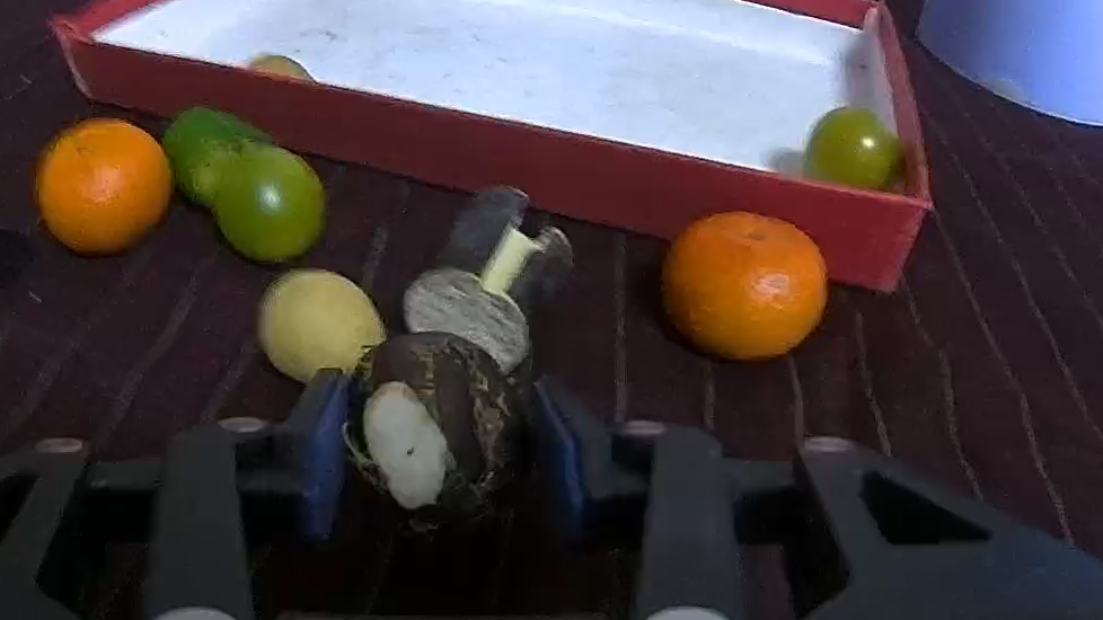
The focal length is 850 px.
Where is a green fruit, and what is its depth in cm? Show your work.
Position in the image: (273, 198)
Edges: (219, 183), (323, 228)
Size in the image = √((323 − 219)² + (228 − 183)²) = 113 px
Real size ≈ 3.2 cm
Depth = focal length × real size ÷ size in the image = 850 × 3.2 ÷ 113 = 24.1 cm
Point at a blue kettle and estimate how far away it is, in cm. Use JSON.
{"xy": [1062, 0], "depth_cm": 33.3}
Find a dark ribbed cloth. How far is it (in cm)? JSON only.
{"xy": [1024, 362], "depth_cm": 19.9}
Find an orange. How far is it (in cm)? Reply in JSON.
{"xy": [742, 280], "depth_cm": 19.9}
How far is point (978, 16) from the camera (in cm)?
37.4
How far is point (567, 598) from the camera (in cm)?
14.9
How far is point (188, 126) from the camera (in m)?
0.26
